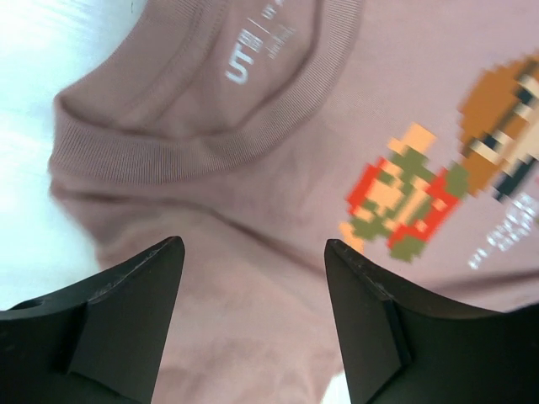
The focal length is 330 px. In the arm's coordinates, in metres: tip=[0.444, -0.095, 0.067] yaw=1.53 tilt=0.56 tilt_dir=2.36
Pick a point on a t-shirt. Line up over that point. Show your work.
T-shirt: at (257, 130)
Going straight down, the gripper lands at: (228, 207)
Gap right in the image ~ 0.016 m
Gap up in the image ~ 0.042 m
Image right, in the arm's axes = (cos(yaw), sin(yaw)) = (cos(1.53), sin(1.53)) = (0.041, 0.999)
Image up, in the arm's axes = (-sin(yaw), cos(yaw)) = (-0.999, 0.041)
Move = gap right * image right + gap up * image up = 0.016 * (0.041, 0.999) + 0.042 * (-0.999, 0.041) = (-0.041, 0.018) m
Goal = tip + move = (0.444, -0.095) + (-0.041, 0.018) = (0.403, -0.077) m
Length of the move = sqrt((-0.041)**2 + 0.018**2) = 0.045 m
Lined up before moving (within 0.02 m)? 0.045 >= 0.02, so no
